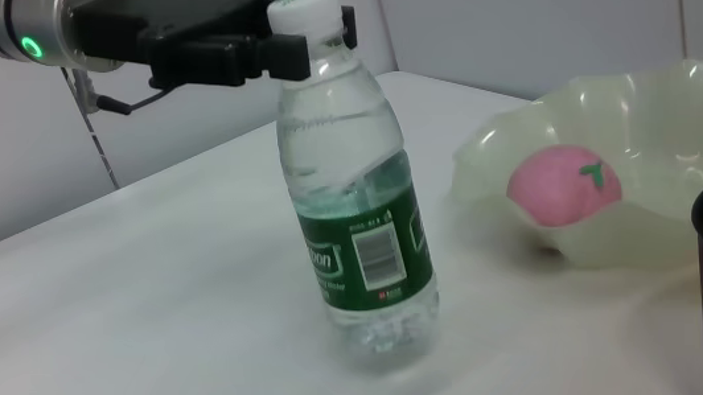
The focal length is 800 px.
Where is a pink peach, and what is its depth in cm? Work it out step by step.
Position in the image: (564, 184)
Edges: (522, 208), (602, 161)
Size in pixels = sqrt((602 - 522)^2 + (208 - 161)^2) = 93 px
Real size: about 5.4 cm
Distance = focal length * real size / size in pixels = 800 * 5.4 / 93 = 46.5 cm
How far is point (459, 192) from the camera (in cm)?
54.3
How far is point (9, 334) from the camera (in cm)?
64.7
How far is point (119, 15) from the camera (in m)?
0.397
